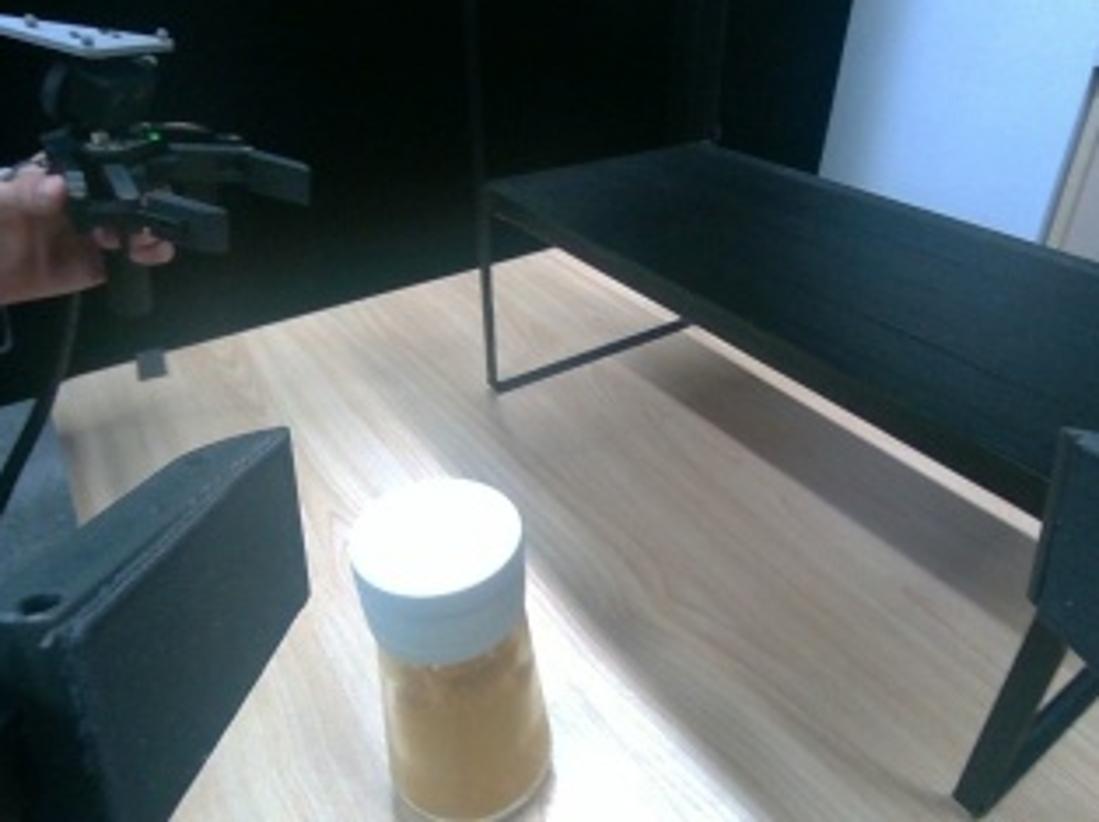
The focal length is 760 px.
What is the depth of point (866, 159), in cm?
180.6
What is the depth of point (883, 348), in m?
0.348
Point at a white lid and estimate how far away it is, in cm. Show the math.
Position in the image: (435, 533)
Endpoints: (437, 480), (437, 662)
Size in pixels = 662 - 480 = 182 px
Physical size ≈ 7.1 cm
Distance = focal length * physical size / size in pixels = 760 * 7.1 / 182 = 29.6 cm
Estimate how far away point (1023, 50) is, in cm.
143.7
